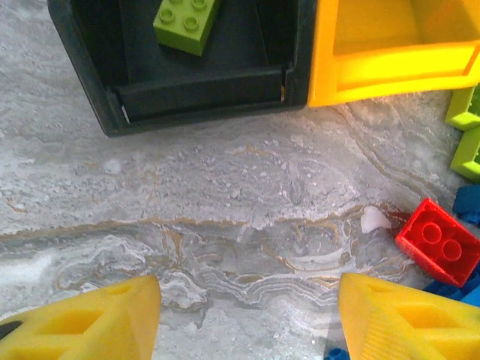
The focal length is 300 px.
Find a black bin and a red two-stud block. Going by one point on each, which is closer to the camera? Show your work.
Black bin: pixel (142, 85), depth ≈ 15.7 cm
Red two-stud block: pixel (432, 238), depth ≈ 18.2 cm
Depths: 15.7 < 18.2
Closer to the camera: black bin
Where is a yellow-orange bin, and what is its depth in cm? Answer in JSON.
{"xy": [350, 58], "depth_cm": 16.6}
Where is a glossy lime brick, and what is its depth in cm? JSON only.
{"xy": [184, 22], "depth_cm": 18.5}
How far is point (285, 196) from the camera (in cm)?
20.0
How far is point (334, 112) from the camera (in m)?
0.212
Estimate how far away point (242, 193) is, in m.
0.198
